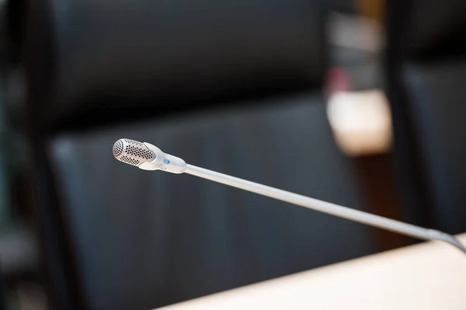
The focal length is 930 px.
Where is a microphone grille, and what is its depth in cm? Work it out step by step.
Position in the image: (132, 151)
Opposite edges: (113, 148), (154, 157)
Span in the image = sqrt((154 - 113)^2 + (157 - 148)^2) = 42 px
Physical span: about 2.4 cm
Distance = focal length * physical span / span in the image = 930 * 2.4 / 42 = 53.1 cm
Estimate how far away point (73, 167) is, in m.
0.729
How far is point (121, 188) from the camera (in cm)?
74.2
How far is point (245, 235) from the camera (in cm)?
77.8
